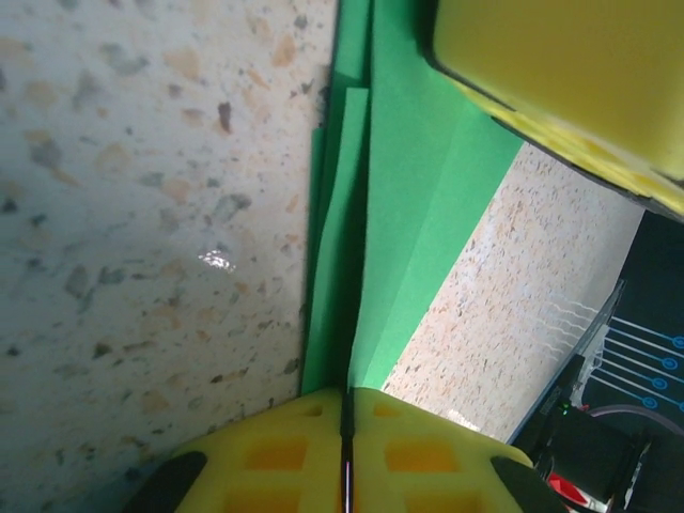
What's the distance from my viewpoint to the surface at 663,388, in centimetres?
59.6
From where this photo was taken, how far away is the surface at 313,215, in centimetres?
7.1
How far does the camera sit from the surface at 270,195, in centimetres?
6.2
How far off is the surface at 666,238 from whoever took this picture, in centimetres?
55.2
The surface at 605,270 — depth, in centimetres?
39.9
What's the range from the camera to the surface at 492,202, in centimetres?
12.8
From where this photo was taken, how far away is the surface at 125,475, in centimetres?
6.0
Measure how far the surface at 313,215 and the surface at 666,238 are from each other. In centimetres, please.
65.2
